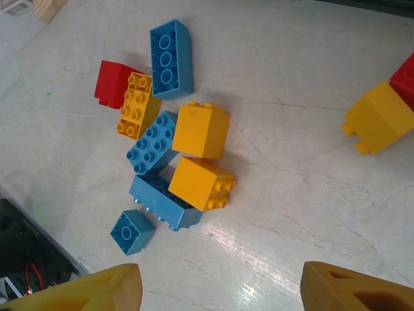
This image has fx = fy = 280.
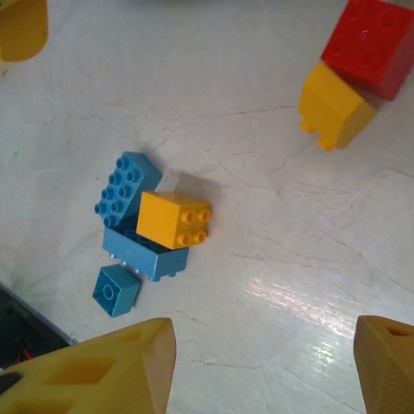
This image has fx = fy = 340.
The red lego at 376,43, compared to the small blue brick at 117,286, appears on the right side in the image.
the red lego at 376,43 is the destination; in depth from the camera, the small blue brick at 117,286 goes closer
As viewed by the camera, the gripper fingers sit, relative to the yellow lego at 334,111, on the left.
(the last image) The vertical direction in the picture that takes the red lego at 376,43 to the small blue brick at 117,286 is down.
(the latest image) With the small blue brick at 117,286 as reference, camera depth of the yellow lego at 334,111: closer.
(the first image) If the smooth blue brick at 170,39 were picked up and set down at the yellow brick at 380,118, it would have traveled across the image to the right.
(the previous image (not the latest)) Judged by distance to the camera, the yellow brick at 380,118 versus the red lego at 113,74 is closer.
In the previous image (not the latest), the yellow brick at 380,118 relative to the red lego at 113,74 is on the right.
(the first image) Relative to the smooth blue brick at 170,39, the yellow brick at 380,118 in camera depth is closer.
